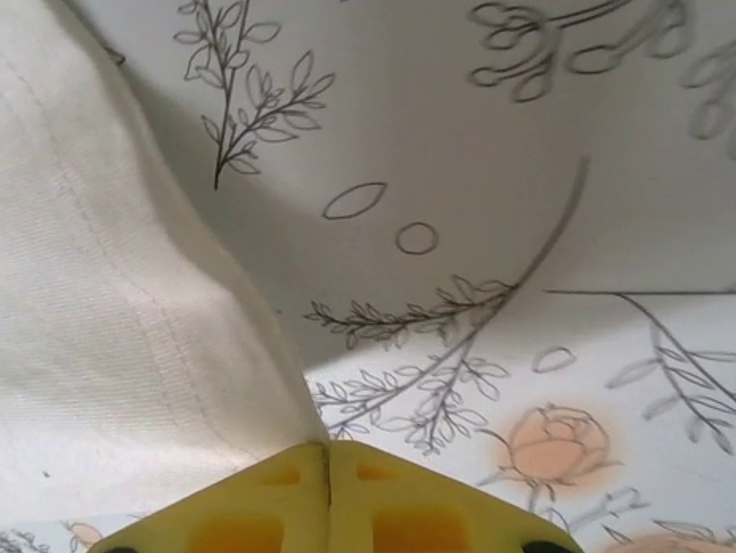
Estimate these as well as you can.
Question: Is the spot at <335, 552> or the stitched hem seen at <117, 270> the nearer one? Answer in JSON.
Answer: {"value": "spot at <335, 552>"}

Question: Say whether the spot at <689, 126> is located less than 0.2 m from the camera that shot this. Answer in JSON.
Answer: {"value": true}

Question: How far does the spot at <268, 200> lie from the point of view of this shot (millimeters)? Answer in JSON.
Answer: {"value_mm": 97}

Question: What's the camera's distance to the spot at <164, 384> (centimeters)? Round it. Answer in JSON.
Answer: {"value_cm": 12}

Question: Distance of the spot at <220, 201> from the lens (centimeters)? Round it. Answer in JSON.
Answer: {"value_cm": 10}

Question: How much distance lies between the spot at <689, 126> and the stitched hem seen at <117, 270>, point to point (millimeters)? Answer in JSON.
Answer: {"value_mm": 90}

